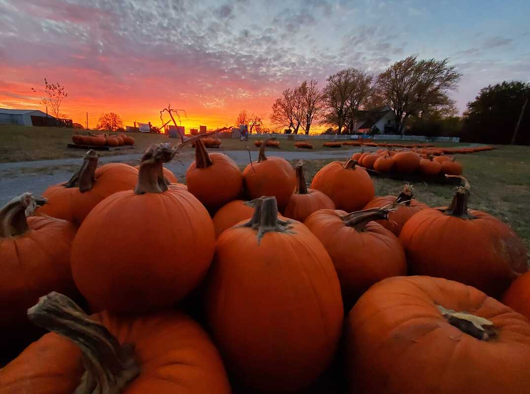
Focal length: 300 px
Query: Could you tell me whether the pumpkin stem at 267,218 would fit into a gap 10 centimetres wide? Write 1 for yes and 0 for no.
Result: 1
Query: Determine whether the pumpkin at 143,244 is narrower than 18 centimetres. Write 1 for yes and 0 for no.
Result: 0
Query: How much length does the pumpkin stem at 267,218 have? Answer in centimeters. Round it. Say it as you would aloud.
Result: Ten centimetres
